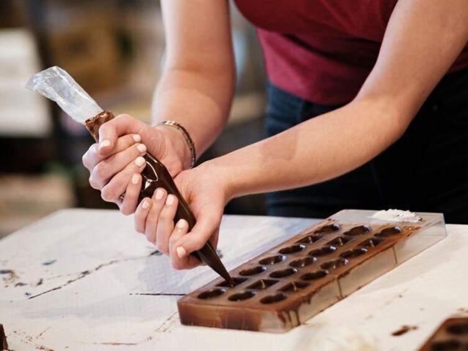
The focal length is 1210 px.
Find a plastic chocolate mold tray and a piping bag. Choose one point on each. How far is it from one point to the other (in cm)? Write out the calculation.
Plastic chocolate mold tray: at (308, 271), depth ≈ 122.5 cm
Piping bag: at (92, 122), depth ≈ 127.6 cm
Gap in the image plane ≈ 27.4 cm
Depth gap = 127.6 - 122.5 = 5.1 cm
Straight-line distance = √(gap in the image plane² + depth gap²) = √(27.4² + 5.1²) = 27.9 cm
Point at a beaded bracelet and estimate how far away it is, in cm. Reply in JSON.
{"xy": [184, 136], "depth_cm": 146.4}
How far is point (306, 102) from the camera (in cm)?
163.8
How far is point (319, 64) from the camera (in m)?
1.597
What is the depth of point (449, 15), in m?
1.333
